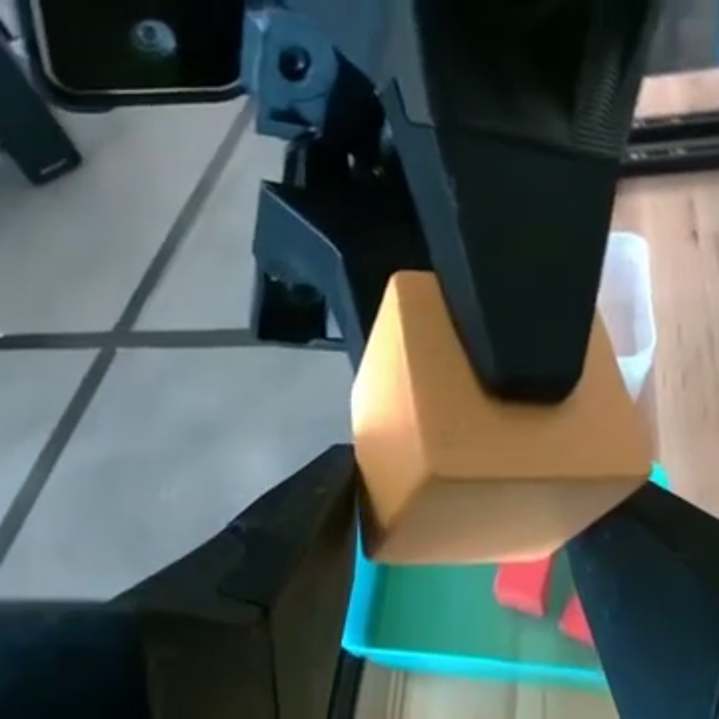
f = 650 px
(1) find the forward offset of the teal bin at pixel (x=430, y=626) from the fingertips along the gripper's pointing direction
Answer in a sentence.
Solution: Along the tool axis, the teal bin at pixel (x=430, y=626) sits beyond the tool tip by 23.4 centimetres.
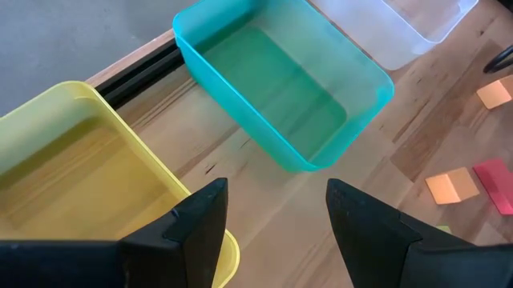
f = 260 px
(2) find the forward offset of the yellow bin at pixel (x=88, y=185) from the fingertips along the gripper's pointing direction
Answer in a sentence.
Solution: Along the tool axis, the yellow bin at pixel (x=88, y=185) sits beyond the tool tip by 10.7 centimetres.
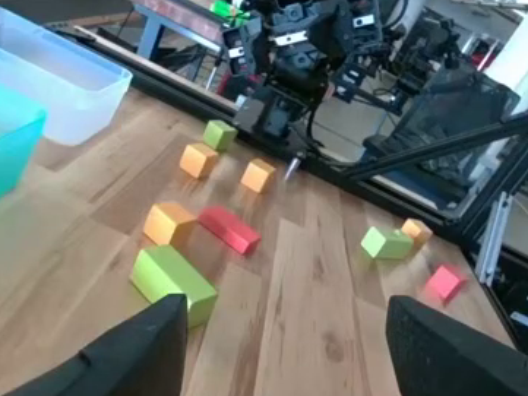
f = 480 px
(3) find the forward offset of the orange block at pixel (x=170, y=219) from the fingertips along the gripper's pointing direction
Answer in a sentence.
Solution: Along the tool axis, the orange block at pixel (x=170, y=219) sits beyond the tool tip by 28.3 centimetres.
